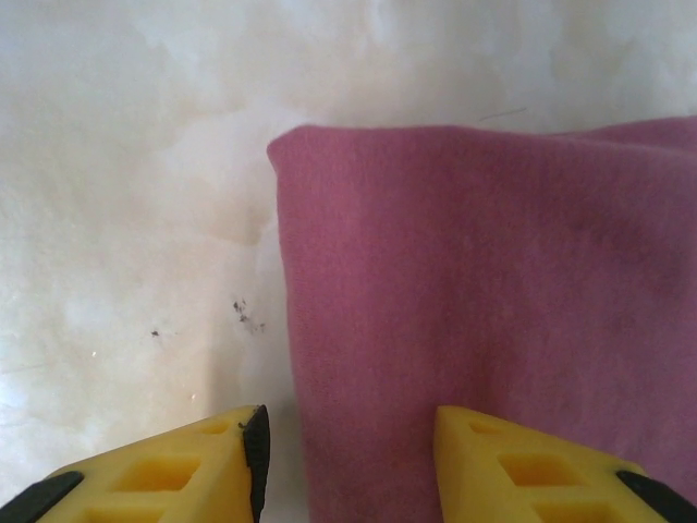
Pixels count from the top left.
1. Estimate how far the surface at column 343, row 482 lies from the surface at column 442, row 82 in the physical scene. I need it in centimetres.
10.4
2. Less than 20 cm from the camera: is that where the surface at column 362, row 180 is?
Yes
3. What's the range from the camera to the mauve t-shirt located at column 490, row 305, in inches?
4.1
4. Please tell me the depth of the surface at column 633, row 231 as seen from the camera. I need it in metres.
0.108
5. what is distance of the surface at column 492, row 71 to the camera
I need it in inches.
4.6
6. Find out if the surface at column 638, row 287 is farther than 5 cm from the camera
Yes
